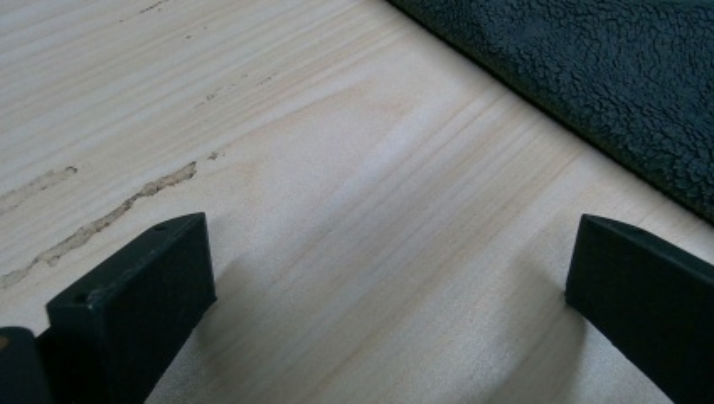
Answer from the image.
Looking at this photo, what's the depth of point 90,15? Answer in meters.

0.146

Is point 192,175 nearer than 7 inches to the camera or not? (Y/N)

Y.

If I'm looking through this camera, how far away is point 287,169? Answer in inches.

4.5

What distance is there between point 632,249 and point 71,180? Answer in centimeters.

14.7

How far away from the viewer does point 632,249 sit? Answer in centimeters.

6.8

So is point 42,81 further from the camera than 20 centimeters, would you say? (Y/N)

N.

